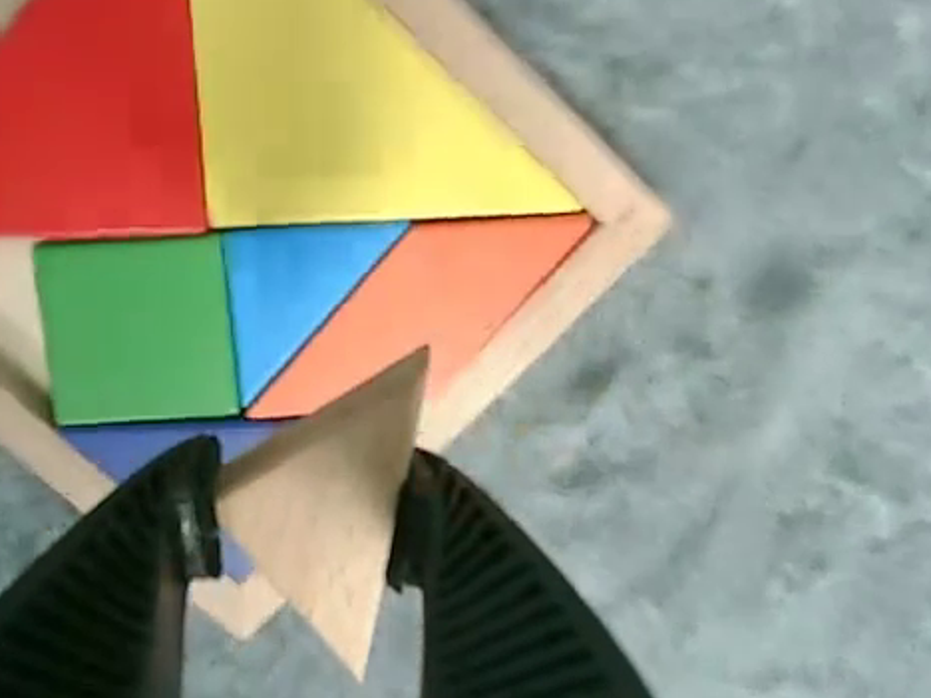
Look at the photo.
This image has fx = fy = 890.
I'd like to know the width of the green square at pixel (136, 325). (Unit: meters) 0.035 m
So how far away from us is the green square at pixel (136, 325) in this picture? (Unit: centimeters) 17.1 cm
